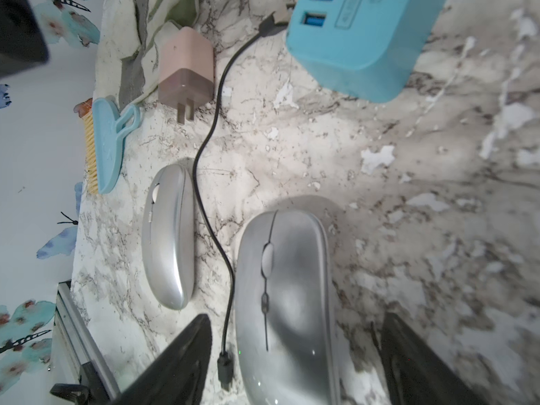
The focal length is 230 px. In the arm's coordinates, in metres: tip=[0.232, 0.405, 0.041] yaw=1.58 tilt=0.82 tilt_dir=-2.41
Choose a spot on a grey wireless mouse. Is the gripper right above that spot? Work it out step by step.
Grey wireless mouse: pixel (167, 227)
Going straight down, the gripper lands at: (299, 323)
Gap right in the image ≈ -0.118 m
Gap up in the image ≈ 0.038 m
Image right, in the arm's axes = (cos(yaw), sin(yaw)) = (cos(1.58), sin(1.58)) = (-0.009, 1.000)
Image up, in the arm's axes = (-sin(yaw), cos(yaw)) = (-1.000, -0.009)
Move = gap right · image right + gap up · image up = -0.118 · (-0.009, 1.000) + 0.038 · (-1.000, -0.009) = (-0.037, -0.118) m
Target = tip + move = (0.232, 0.405) + (-0.037, -0.118) = (0.195, 0.287) m
Distance to move = √((-0.037)² + (-0.118)²) = 0.124 m
Lined up (within 0.02 m)? 0.124 ≥ 0.02, so no
